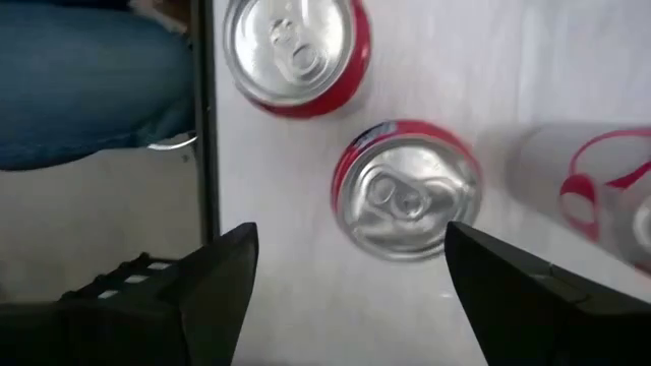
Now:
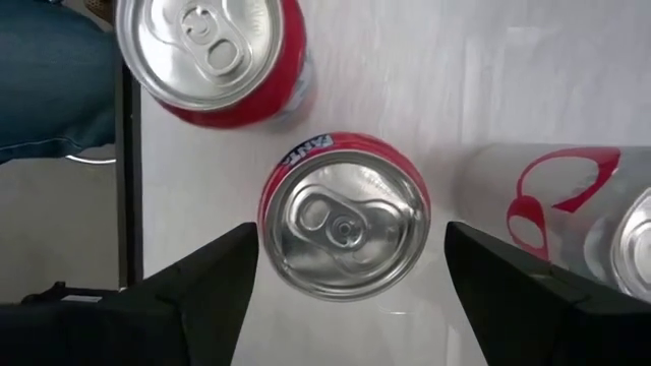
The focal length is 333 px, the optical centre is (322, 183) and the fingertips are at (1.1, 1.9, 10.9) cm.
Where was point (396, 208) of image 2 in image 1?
[452, 186]
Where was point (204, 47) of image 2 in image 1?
[288, 52]
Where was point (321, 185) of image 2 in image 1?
[386, 165]
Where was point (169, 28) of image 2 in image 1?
[258, 37]
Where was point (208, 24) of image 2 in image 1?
[291, 35]
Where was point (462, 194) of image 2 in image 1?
[515, 173]
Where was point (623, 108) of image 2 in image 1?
out of view
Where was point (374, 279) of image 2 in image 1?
[433, 244]
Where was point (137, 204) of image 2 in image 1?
[216, 185]
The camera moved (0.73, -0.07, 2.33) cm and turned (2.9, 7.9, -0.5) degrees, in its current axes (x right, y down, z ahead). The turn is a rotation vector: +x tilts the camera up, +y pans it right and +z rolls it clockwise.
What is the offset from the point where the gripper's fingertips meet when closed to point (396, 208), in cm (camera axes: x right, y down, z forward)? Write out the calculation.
In image 1: (452, 186)
Lens distortion: small
Corrected for the turn = (452, 186) rotated by (-2.9, -7.9, 0.5) degrees = (402, 203)
Shift in x = 402 - 396 = 6 px, too small to triangulate
Estimated depth ≈ 10.8 cm
Right of the camera = (x - centre x) × depth / focal length = (396 - 322) × 10.8 / 333 = 2.4 cm
Down from the camera = (y - centre y) × depth / focal length = (208 - 183) × 10.8 / 333 = 0.8 cm
From the fingertips = (right, down, depth) - fingertips = (2.4, 0.8, 10.8) - (1.1, 1.9, 10.9) = (1.3, -1.1, -0.1) cm
Between the fingers? maybe
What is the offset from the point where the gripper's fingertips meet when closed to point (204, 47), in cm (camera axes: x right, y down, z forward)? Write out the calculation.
In image 1: (288, 52)
Lens distortion: small
Corrected for the turn = (288, 52) rotated by (-2.9, -7.9, 0.5) degrees = (243, 68)
Shift in x = 243 - 204 = 39 px
Pixels from centre = 243 - 322 = -79 px
Depth = (focal length × move right - pixels from centre × move ahead) / shift = (333 × 0.73 - (-79) × 2.33) / 39 = (243.09 - (-184.07)) / 39 = 427.16 / 39 = 11.0 cm
Right of the camera = (x - centre x) × depth / focal length = (204 - 322) × 11.0 / 333 = -3.9 cm
Down from the camera = (y - centre y) × depth / focal length = (47 - 183) × 11.0 / 333 = -4.5 cm
From the fingertips = (right, down, depth) - fingertips = (-3.9, -4.5, 11.0) - (1.1, 1.9, 10.9) = (-5.0, -6.4, 0.1) cm
Between the fingers? no
